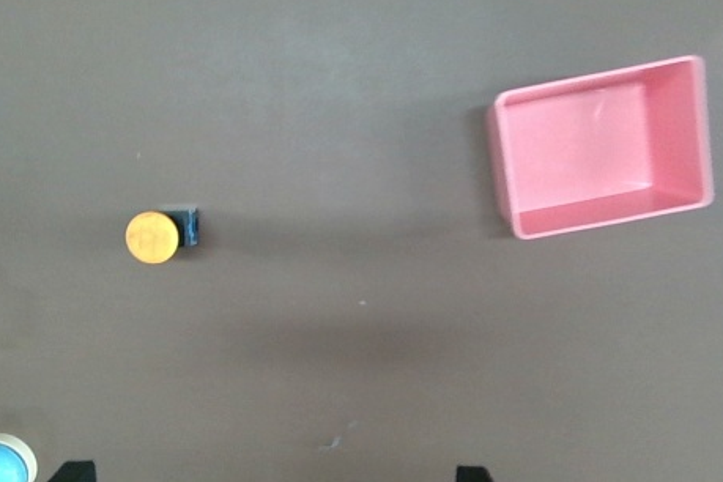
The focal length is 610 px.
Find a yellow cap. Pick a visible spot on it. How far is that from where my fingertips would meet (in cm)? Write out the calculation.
Where the fingertips would meet: at (282, 481), depth ≈ 16.4 cm
Yellow cap: at (152, 233), depth ≈ 45.1 cm
Ahead = object depth − fingertip depth = 45.1 − 16.4 = 28.7 cm
Right of the fingertips ≈ -11.5 cm
Down from the fingertips ≈ -7.8 cm
Total distance = √(ahead² + right² + down²) = √(28.7² + (-11.5)² + (-7.8)²) = 31.9 cm
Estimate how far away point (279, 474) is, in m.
0.571
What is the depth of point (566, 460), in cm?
56.2
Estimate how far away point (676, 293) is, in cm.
53.0
